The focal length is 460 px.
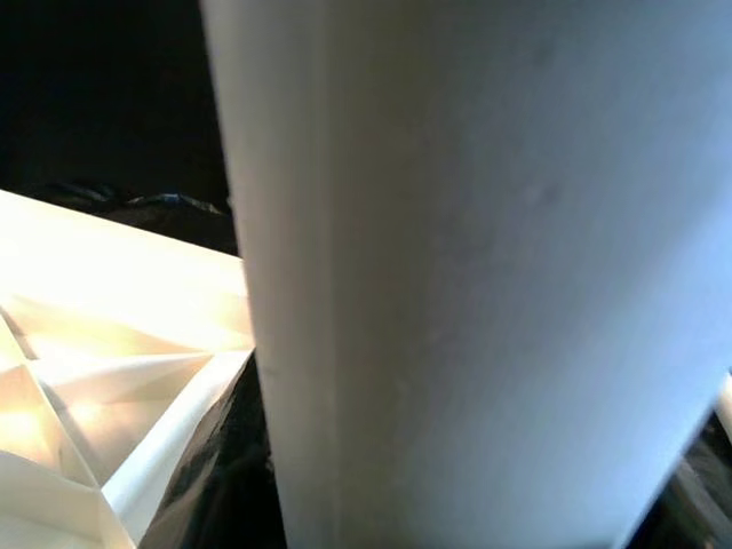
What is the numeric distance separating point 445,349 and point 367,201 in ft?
0.06

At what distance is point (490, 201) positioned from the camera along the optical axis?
1.84 inches

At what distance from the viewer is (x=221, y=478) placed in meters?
0.06

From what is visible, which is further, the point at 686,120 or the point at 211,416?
the point at 211,416

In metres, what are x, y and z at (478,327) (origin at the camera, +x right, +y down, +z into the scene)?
(0.013, 0.007, 0.052)

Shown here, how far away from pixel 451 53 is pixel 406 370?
3.4 cm

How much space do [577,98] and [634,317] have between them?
0.086 feet

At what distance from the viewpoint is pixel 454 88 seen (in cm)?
4.3

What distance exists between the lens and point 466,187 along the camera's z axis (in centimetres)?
4.6

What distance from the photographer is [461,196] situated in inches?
1.83

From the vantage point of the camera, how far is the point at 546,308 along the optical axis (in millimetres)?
51

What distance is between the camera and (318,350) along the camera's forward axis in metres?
0.06

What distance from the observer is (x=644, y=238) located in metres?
0.05

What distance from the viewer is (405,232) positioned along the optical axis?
0.159ft

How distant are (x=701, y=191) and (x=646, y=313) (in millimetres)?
15

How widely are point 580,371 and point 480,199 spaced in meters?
0.03

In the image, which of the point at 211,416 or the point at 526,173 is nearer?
the point at 526,173

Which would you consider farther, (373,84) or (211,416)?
(211,416)

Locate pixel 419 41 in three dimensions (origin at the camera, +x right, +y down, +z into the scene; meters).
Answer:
(0.005, -0.021, 0.042)

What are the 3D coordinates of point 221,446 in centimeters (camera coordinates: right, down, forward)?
(-2.0, 2.4, 6.3)
